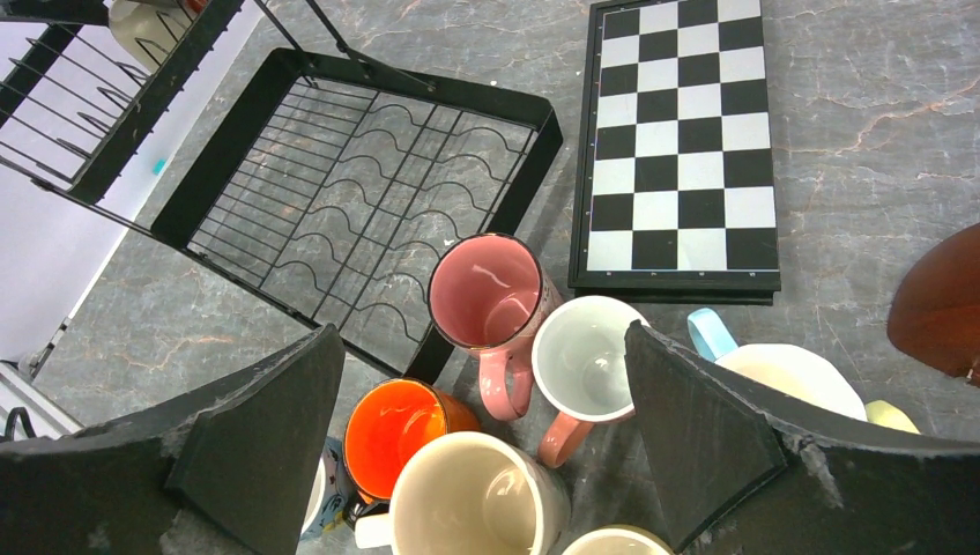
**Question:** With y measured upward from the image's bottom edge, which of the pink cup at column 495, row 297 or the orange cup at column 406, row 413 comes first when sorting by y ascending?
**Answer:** the orange cup

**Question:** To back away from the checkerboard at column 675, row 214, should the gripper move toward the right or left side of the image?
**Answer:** left

